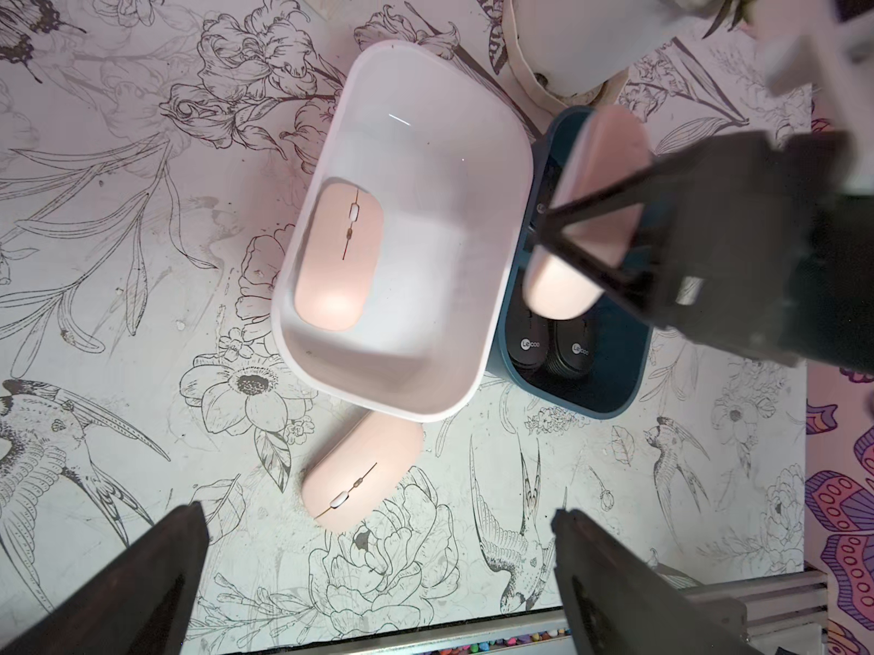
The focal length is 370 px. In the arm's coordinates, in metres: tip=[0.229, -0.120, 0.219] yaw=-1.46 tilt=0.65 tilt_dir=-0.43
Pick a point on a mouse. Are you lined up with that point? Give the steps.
Mouse: at (344, 235)
Going straight down, the gripper lands at: (285, 409)
Offset right in the image ≈ 0.039 m
Offset up in the image ≈ 0.126 m
Image right, in the arm's axes = (cos(yaw), sin(yaw)) = (cos(-1.46), sin(-1.46)) = (0.111, -0.994)
Image up, in the arm's axes = (-sin(yaw), cos(yaw)) = (0.994, 0.111)
Move = offset right · image right + offset up · image up = 0.039 · (0.111, -0.994) + 0.126 · (0.994, 0.111) = (0.130, -0.025) m
New position = tip + move = (0.229, -0.120) + (0.130, -0.025) = (0.359, -0.145) m
Distance to move = √(0.130² + (-0.025)²) = 0.132 m
Lined up (within 0.02 m)? 0.132 ≥ 0.02, so no
